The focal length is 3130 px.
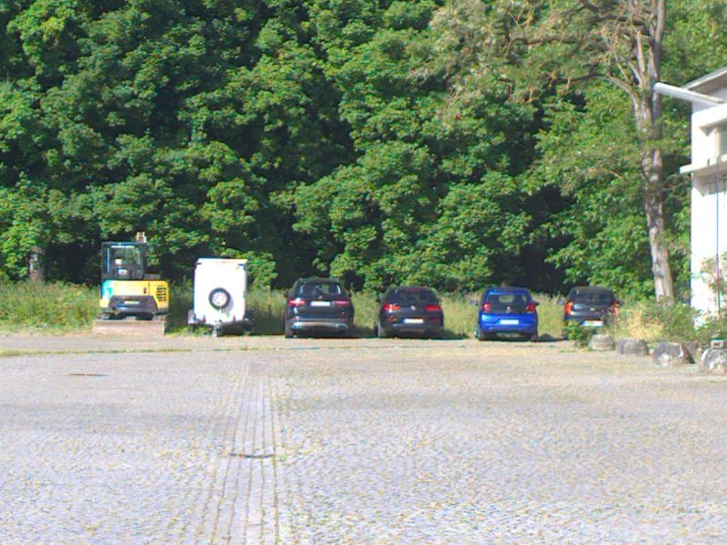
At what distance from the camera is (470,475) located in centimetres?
2484

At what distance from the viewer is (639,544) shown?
58.0 feet

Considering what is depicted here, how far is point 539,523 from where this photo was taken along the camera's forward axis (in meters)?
19.5

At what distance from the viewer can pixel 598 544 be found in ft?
58.6

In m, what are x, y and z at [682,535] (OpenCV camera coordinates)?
(1.87, 1.53, 18.37)

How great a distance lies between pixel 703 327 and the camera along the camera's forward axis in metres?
62.6

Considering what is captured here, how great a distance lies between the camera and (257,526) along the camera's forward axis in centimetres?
1990

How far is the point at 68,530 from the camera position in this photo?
19.2m

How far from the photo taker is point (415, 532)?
62.4 feet

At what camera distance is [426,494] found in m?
22.6
